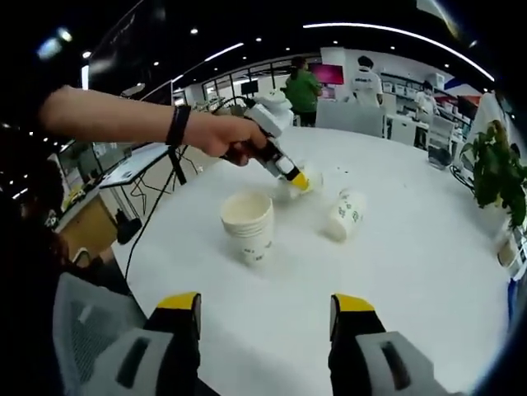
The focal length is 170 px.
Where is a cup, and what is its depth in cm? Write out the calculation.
Location: (248, 214)
Edges: (224, 228), (272, 228)
Span in pixels = 272 - 224 = 48 px
Real span ≈ 6.5 cm
Depth = focal length * real span / span in pixels = 170 * 6.5 / 48 = 23.0 cm
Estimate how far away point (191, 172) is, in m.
2.740
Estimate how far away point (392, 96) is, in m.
1.708
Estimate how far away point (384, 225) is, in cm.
30.0
